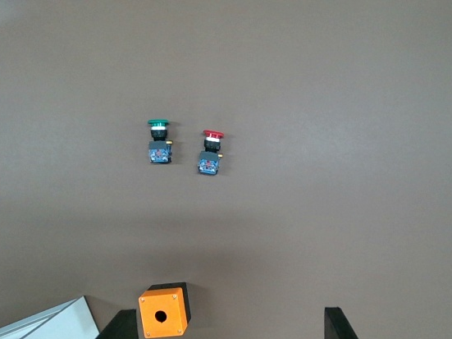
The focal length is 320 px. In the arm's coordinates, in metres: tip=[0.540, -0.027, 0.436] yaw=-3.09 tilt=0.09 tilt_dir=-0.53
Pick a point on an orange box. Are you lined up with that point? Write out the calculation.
Orange box: pixel (163, 304)
Where the gripper would land: (261, 213)
Gap right in the image: about -0.175 m
Gap up in the image: about -0.155 m
Image right, in the arm's axes = (cos(yaw), sin(yaw)) = (cos(-3.09), sin(-3.09)) = (-0.999, -0.052)
Image up, in the arm's axes = (-sin(yaw), cos(yaw)) = (0.052, -0.999)
Move = gap right * image right + gap up * image up = -0.175 * (-0.999, -0.052) + (-0.155) * (0.052, -0.999) = (0.167, 0.164) m
New position = tip + move = (0.540, -0.027) + (0.167, 0.164) = (0.707, 0.137) m
Distance to move = sqrt(0.167^2 + 0.164^2) = 0.234 m
Lined up (within 0.02 m)? 0.234 >= 0.02, so no
